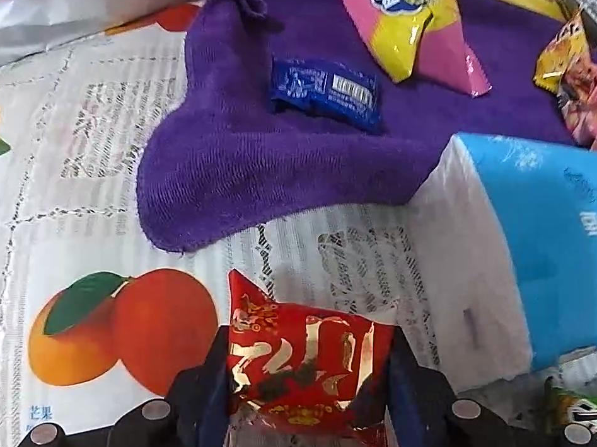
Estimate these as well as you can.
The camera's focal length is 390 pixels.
1. The fruit-print tablecloth seen at (x=2, y=242) is how far from the camera?
~14.3cm
2. Between the blue packet seen at (x=323, y=94) and the purple towel seen at (x=241, y=153), which is at greater depth?
the blue packet
3. Tell me the distance between the fruit-print tablecloth seen at (x=2, y=242) and the purple towel seen at (x=241, y=153).
~12.7cm
